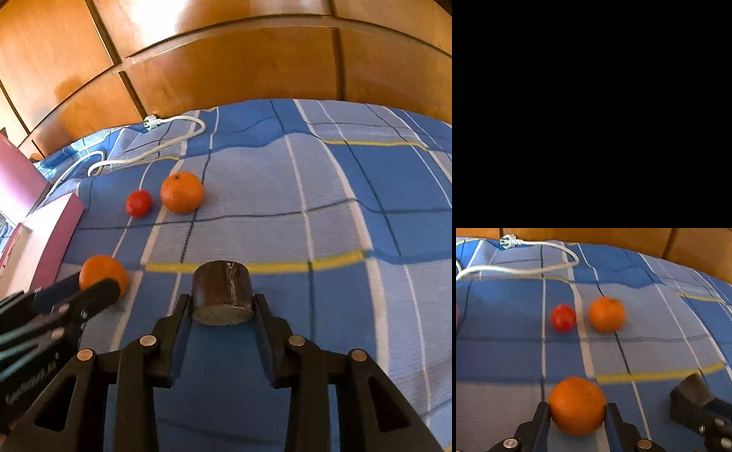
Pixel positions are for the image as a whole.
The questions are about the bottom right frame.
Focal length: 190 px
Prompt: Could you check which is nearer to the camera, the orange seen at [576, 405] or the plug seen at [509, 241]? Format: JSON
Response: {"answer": "orange"}

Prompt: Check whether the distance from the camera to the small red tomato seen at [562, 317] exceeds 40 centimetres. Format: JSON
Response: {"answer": false}

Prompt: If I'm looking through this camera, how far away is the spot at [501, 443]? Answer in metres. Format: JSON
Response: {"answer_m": 0.066}

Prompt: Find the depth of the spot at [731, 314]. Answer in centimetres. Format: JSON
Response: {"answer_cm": 31.1}

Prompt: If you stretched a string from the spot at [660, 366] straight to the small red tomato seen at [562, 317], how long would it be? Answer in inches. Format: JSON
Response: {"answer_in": 4.2}

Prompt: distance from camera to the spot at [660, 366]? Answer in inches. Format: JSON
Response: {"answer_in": 7.1}

